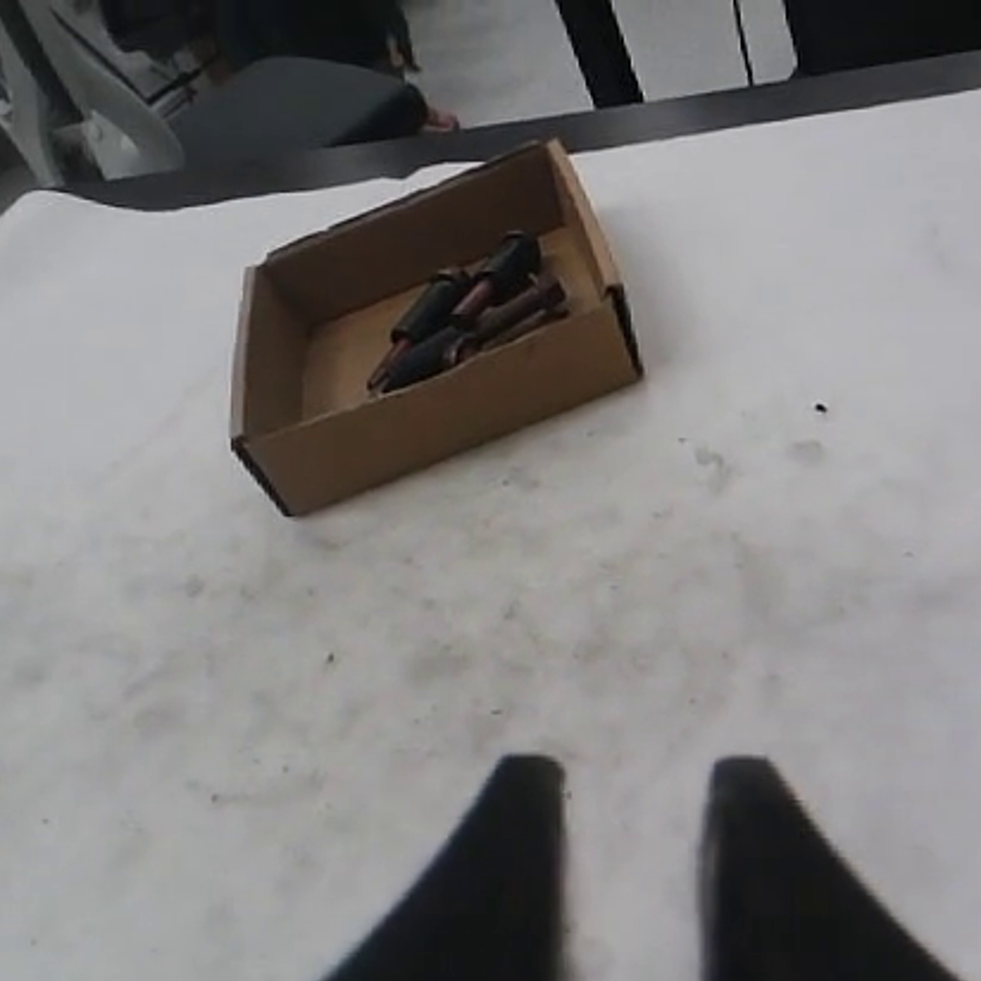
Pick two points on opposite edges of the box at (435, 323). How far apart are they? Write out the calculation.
Physical size: about 15.3 cm
Edges: (231, 407), (610, 252)
Size in pixels = sqrt((610 - 231)^2 + (407 - 252)^2) = 409 px
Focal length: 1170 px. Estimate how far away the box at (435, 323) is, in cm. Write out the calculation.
Distance from the camera = focal length * physical size / size in pixels = 1170 * 15.3 / 409 = 43.8 cm
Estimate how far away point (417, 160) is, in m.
0.676
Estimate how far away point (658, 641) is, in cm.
34.2
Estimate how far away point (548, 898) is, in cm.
9.9
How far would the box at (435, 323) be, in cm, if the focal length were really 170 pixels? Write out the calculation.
Distance from the camera = focal length * physical size / size in pixels = 170 * 15.3 / 409 = 6.4 cm
